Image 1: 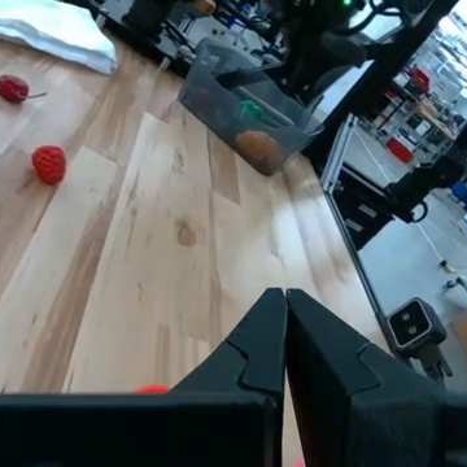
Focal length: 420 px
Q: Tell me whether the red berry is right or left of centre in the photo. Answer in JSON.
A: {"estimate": "left"}
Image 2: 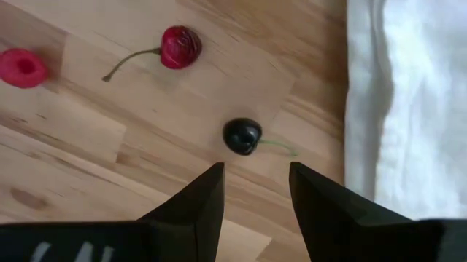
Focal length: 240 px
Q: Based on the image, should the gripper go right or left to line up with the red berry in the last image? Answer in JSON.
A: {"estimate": "left"}
